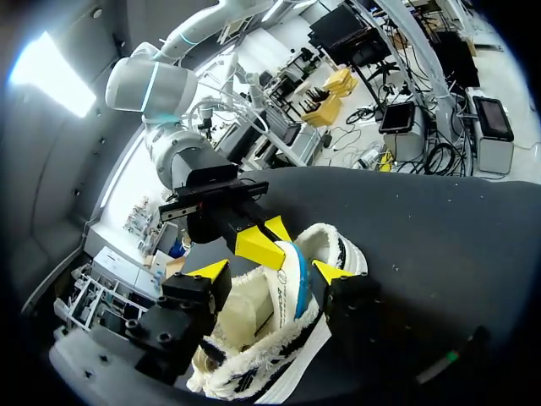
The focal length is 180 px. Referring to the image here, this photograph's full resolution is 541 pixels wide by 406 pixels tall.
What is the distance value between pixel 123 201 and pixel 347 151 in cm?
503.4

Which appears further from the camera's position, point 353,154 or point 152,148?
point 353,154

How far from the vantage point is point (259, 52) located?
4.298 meters

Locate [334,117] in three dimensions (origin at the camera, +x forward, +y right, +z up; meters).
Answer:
(1.944, 0.762, 0.988)

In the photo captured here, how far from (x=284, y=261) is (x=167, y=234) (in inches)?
183.30

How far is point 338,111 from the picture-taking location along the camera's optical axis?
1.970 metres

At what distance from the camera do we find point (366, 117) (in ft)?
4.896

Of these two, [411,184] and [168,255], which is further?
[168,255]

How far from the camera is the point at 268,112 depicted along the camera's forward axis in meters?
1.743

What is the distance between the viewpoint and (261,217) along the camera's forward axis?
160 millimetres

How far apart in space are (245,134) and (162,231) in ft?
12.738

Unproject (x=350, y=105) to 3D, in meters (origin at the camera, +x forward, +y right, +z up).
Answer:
(1.850, 0.970, 1.157)

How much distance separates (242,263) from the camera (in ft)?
0.984

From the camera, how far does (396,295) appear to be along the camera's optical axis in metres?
0.103

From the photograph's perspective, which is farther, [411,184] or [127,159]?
[127,159]

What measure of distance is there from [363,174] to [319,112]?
1954 millimetres

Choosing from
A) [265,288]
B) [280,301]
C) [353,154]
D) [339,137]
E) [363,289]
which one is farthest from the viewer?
[339,137]

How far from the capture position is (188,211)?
0.159m

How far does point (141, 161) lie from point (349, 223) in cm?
500.4

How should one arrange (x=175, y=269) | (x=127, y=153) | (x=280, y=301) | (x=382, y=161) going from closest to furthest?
(x=280, y=301) < (x=382, y=161) < (x=175, y=269) < (x=127, y=153)

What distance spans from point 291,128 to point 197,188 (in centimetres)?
180.3

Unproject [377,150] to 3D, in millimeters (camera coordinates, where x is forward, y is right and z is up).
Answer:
(1165, 806, 371)

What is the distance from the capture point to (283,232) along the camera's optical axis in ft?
0.492
